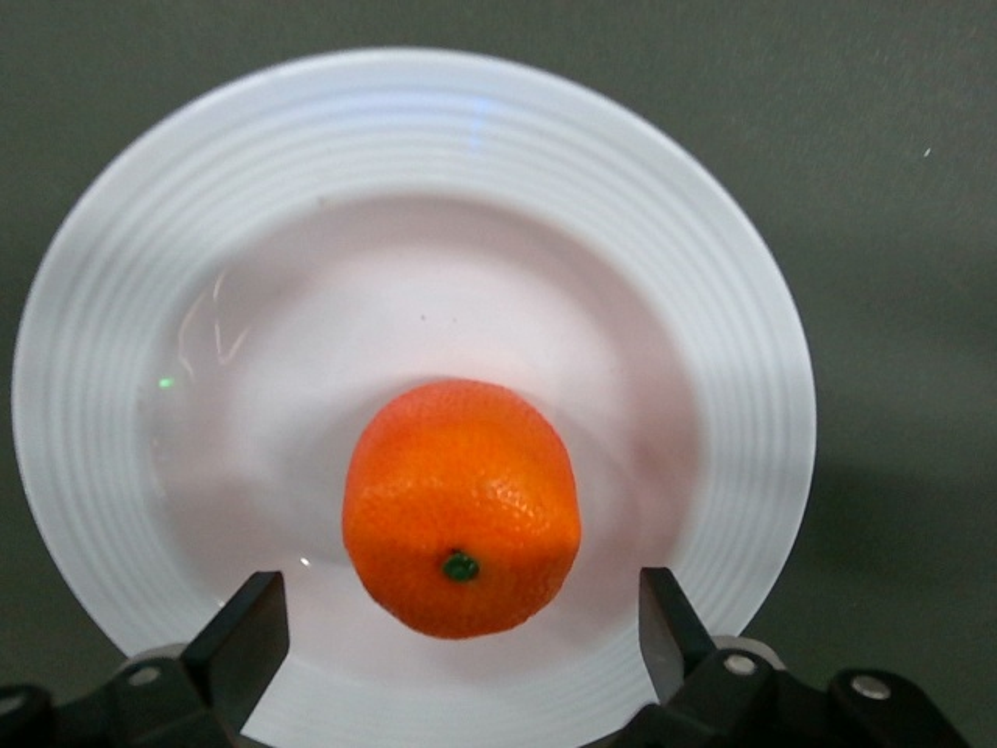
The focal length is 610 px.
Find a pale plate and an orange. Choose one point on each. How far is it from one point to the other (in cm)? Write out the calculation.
Pale plate: pixel (94, 391), depth ≈ 16.1 cm
Orange: pixel (463, 505), depth ≈ 14.3 cm
Difference across the image ≈ 10.4 cm
Depth difference = 16.1 − 14.3 = 1.8 cm
Total distance = √(difference across the image² + depth difference²) = √(10.4² + 1.8²) = 10.6 cm
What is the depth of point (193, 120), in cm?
13.8
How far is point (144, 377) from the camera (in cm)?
16.5
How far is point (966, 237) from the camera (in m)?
0.185
